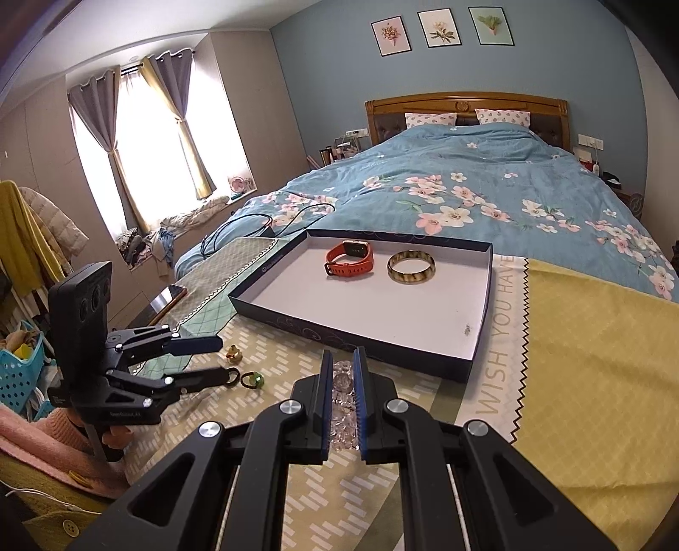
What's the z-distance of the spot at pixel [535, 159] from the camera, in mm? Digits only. 1037
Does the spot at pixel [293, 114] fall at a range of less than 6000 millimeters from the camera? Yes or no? Yes.
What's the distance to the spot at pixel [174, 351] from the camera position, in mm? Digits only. 209
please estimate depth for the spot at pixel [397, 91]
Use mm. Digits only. 1765
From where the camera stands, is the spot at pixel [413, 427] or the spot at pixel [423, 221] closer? spot at pixel [413, 427]
